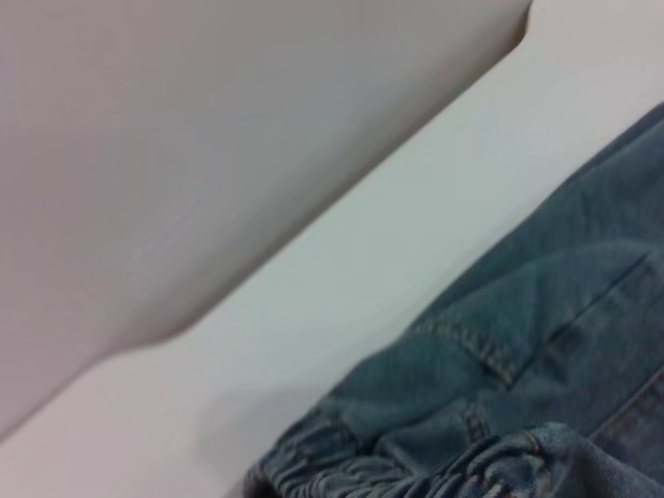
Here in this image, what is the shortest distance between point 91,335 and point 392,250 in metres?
0.173

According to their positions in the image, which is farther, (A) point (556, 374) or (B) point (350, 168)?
(B) point (350, 168)

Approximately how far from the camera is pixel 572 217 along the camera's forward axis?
34.4 centimetres

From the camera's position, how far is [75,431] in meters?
0.337

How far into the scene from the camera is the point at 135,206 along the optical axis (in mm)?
312

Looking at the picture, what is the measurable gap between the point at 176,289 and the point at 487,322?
0.175 meters

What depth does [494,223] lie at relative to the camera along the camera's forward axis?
1.211 feet

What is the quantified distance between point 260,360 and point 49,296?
11.1cm

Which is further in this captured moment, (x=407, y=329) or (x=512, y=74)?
(x=512, y=74)

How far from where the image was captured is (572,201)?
1.139 ft

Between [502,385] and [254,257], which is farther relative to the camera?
[254,257]

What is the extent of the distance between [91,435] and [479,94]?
0.314 m

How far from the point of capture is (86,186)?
11.28 inches

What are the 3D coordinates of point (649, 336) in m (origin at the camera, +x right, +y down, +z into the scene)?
(0.158, 0.041, 0.310)

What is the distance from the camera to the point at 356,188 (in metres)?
0.396

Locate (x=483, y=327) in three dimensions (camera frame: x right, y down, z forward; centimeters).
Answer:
(8.0, 3.8, 31.8)

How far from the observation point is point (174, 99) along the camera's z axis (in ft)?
0.957
